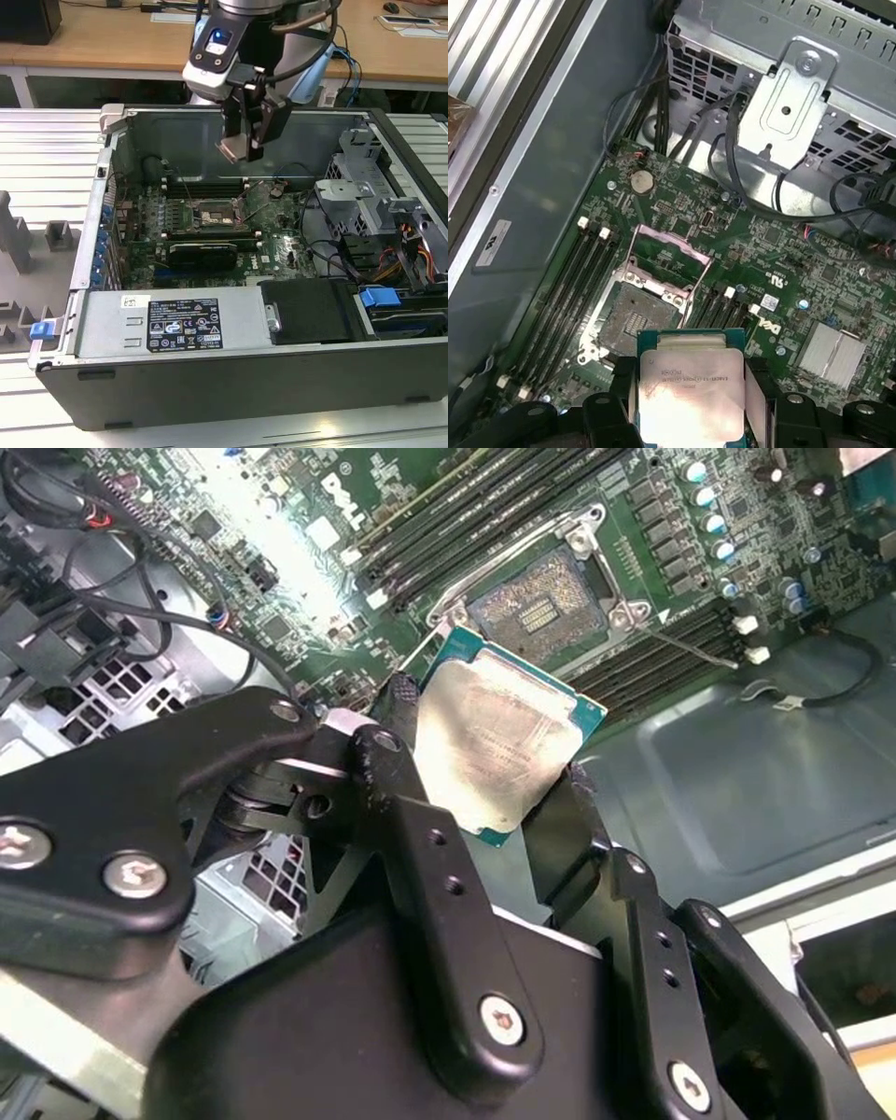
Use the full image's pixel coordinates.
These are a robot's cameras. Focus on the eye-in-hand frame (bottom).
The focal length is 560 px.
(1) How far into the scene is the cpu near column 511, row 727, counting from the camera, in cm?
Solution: 14.0 cm.
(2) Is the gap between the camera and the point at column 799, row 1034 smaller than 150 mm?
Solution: Yes.
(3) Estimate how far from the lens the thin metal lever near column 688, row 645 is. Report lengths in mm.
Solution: 299 mm.
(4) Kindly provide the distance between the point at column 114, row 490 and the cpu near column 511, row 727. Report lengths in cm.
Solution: 24.3 cm.
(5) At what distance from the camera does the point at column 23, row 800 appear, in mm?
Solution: 61 mm.
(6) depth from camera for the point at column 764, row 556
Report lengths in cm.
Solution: 27.5 cm.
